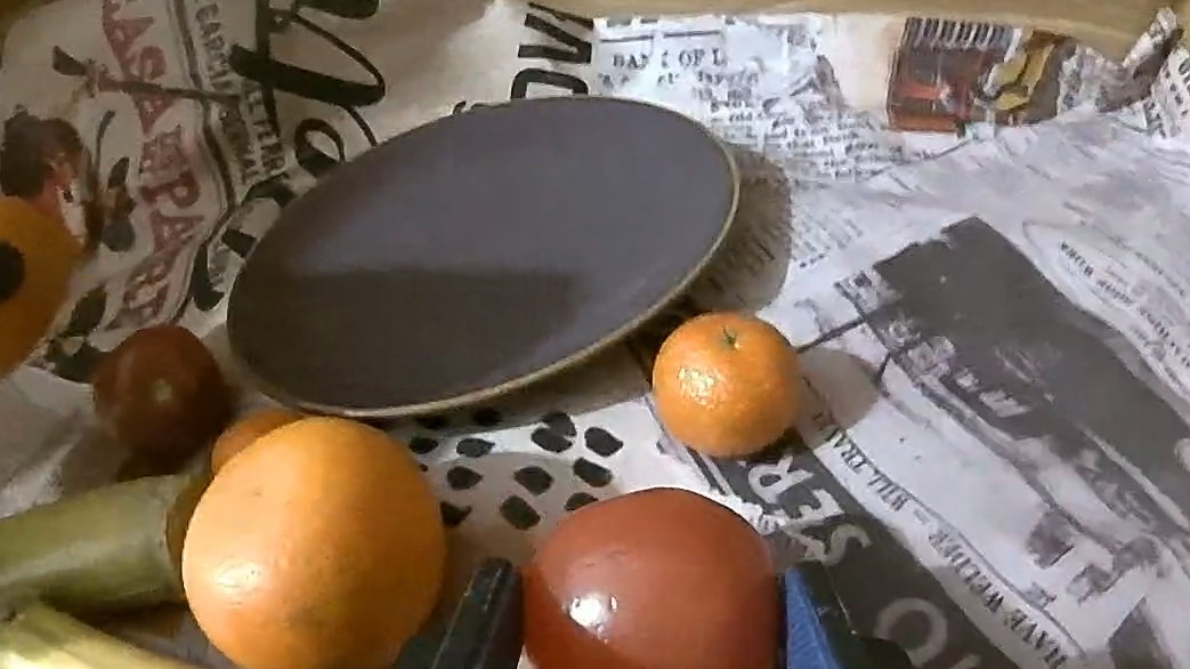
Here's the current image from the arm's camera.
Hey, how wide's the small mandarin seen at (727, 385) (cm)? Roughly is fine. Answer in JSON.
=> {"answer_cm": 4}
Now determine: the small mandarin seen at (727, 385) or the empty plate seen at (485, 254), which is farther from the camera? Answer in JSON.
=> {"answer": "empty plate"}
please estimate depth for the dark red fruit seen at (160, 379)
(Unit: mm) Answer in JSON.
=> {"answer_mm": 193}
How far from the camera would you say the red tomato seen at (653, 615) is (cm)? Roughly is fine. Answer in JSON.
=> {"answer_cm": 10}
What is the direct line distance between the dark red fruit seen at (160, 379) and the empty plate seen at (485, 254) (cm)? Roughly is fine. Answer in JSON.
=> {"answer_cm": 13}
